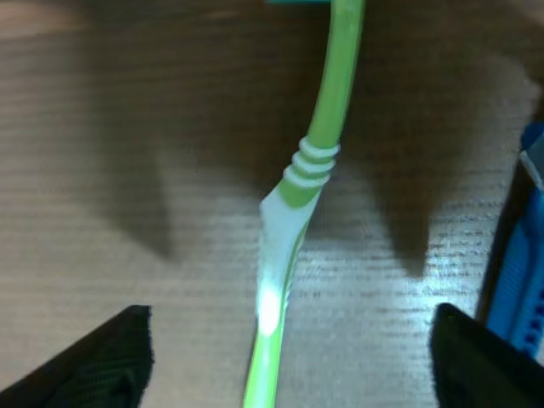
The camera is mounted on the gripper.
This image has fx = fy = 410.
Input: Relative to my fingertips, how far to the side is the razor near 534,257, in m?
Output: Roughly 0.059 m to the right.
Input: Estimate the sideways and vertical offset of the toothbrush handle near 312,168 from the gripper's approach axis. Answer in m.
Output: The gripper should go 0.007 m to the right and 0.036 m up.
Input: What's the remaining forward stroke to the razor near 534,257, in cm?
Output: Estimated 0.6 cm.
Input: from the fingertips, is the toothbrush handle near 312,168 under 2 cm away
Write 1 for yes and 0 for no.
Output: 0
